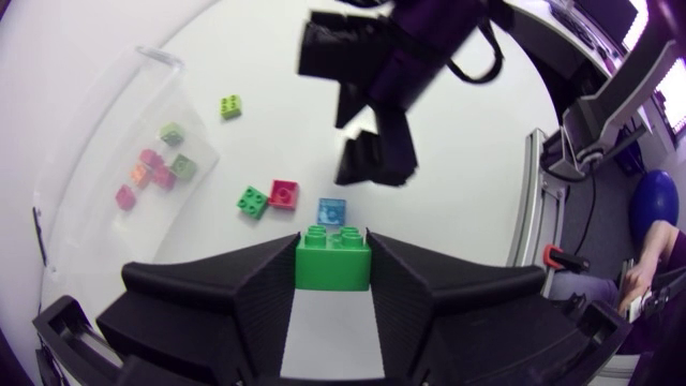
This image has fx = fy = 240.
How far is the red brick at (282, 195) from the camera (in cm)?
30.0
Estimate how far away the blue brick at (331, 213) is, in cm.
28.3
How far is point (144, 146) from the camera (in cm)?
18.9
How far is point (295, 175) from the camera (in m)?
0.325
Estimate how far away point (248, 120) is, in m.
0.362
